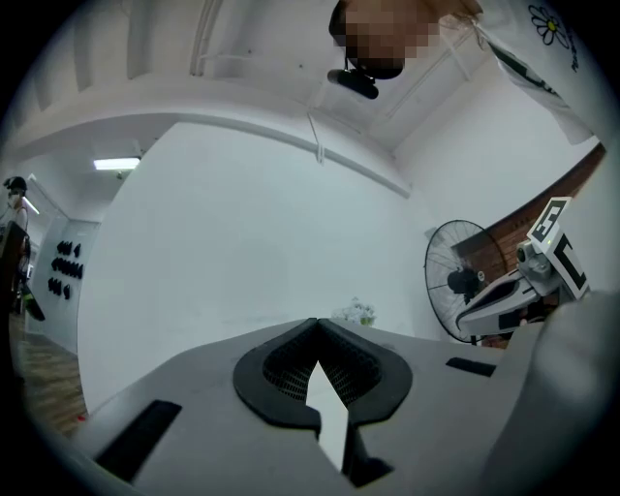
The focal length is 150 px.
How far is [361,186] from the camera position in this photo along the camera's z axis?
106.9 cm

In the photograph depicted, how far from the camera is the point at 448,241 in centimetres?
74.0

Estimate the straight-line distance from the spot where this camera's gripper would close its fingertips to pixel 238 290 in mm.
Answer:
414

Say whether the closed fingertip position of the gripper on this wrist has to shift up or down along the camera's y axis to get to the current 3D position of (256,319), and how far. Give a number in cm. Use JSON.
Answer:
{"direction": "down", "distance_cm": 17.4}

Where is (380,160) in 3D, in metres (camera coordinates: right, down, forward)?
(0.775, -1.006, 1.461)

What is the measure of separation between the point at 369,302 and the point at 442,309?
458 mm

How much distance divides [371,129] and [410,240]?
1.708 m

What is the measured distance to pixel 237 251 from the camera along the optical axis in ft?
1.579

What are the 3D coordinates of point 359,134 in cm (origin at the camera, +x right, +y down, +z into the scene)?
(63.4, -153.7, 164.7)

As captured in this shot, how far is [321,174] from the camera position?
35.27 inches

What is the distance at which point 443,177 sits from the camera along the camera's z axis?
1273 millimetres

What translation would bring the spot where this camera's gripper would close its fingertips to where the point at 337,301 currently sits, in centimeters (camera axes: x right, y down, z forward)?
(9.1, 16.8, 45.5)

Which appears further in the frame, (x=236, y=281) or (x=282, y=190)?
(x=282, y=190)

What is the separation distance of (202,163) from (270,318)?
768mm

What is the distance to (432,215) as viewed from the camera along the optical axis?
1346 mm

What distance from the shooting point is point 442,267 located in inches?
27.88

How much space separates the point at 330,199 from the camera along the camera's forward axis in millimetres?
826

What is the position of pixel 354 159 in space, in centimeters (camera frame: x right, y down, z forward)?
(35.1, -75.6, 112.3)

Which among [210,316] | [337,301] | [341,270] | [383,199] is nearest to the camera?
[210,316]

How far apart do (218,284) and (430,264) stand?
3.334ft

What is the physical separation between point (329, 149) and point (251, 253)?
3.261 feet

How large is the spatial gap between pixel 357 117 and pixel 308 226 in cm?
194.2

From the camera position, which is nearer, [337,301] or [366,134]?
[337,301]

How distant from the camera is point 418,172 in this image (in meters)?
1.558

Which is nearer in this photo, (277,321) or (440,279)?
(277,321)

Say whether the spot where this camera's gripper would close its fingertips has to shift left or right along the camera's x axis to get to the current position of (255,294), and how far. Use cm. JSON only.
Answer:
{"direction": "left", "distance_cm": 19.8}

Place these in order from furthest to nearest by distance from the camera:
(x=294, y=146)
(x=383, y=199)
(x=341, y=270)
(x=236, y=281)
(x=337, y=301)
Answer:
1. (x=383, y=199)
2. (x=294, y=146)
3. (x=341, y=270)
4. (x=337, y=301)
5. (x=236, y=281)
